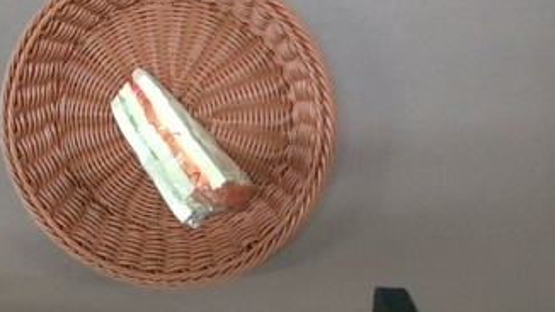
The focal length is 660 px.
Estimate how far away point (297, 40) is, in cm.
56.2
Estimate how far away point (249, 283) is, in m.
0.635
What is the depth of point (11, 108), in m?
0.579
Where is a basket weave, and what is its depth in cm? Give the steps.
Location: (188, 17)
Edge pixels: (2, 119), (332, 119)
Apparent span = 332 − 2 = 330 px
Actual span ≈ 28.8 cm
Distance from the camera = focal length × actual span ÷ apparent span = 660 × 28.8 ÷ 330 = 57.6 cm
